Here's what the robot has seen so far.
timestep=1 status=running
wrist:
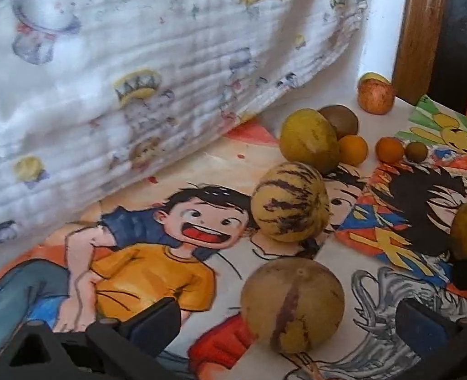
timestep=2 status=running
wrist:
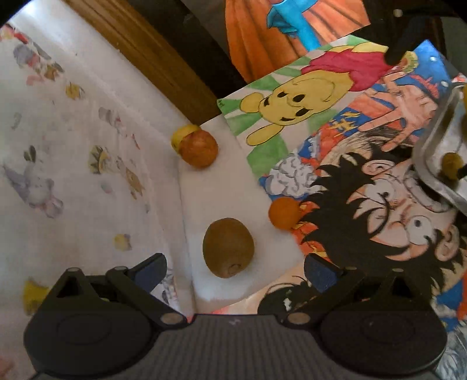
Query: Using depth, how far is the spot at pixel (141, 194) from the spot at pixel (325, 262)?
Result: roughly 192 mm
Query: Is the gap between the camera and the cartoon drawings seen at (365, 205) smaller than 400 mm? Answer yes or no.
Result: Yes.
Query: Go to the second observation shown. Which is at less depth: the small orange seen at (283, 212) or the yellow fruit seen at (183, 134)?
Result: It looks like the small orange is nearer.
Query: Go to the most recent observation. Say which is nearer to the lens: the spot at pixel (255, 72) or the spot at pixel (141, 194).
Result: It's the spot at pixel (141, 194).
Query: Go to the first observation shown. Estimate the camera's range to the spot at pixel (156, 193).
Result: I'd estimate 256 mm.
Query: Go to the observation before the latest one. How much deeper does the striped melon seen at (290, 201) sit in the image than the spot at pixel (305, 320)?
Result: The striped melon seen at (290, 201) is 65 mm farther back.
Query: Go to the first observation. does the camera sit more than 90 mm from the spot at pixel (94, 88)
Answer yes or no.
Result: Yes.
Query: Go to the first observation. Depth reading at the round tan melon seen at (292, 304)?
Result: Depth: 130 mm.
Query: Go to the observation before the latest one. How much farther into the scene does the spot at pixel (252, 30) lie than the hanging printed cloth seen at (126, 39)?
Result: 80 mm.
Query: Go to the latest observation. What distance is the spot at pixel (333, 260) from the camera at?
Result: 169 mm from the camera.
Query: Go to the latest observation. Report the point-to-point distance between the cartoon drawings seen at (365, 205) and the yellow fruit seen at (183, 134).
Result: approx 322 mm
